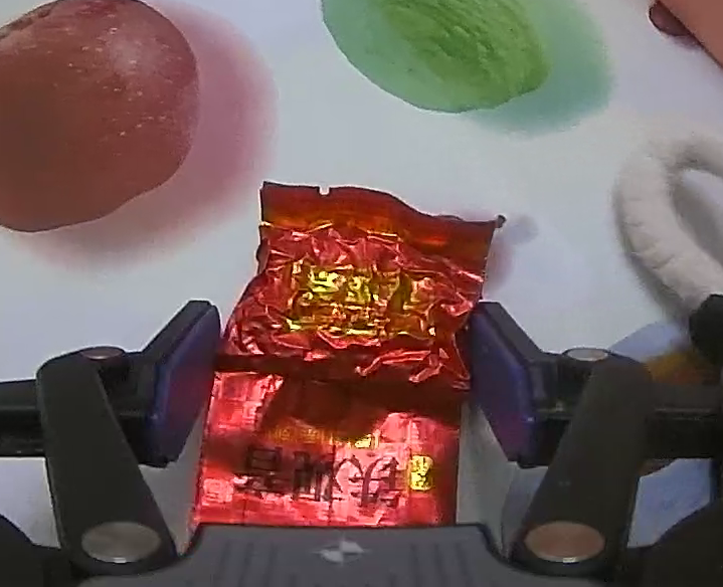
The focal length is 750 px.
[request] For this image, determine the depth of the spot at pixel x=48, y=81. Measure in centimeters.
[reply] 20.2
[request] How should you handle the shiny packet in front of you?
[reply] Grip it gently by its sides so that the thin wrapping doesn't tear and the contents aren't crushed.
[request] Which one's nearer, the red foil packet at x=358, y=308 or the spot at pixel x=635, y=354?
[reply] red foil packet at x=358, y=308
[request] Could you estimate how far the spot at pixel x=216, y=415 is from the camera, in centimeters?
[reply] 15.3
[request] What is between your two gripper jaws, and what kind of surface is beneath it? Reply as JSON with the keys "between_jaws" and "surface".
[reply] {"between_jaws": "shiny red foil packet", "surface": "white surface with colourful printed pictures"}
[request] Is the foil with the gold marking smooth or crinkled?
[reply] The foil around the gold marking is crinkled.
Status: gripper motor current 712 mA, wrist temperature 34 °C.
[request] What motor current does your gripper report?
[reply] 712 mA
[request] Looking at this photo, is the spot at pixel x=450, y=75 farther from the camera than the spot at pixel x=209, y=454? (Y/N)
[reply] Y
